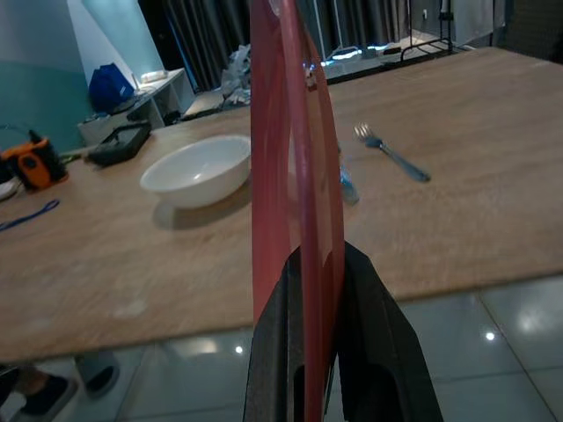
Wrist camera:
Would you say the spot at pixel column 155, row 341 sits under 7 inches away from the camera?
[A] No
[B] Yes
A
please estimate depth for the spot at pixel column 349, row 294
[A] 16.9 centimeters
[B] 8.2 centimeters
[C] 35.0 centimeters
B
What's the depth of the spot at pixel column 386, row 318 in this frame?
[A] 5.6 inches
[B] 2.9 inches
B
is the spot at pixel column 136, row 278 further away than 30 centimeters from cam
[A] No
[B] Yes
B
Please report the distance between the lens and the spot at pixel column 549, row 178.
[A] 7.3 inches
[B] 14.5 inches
B
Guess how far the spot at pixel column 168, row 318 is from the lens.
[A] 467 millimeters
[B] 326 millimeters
B
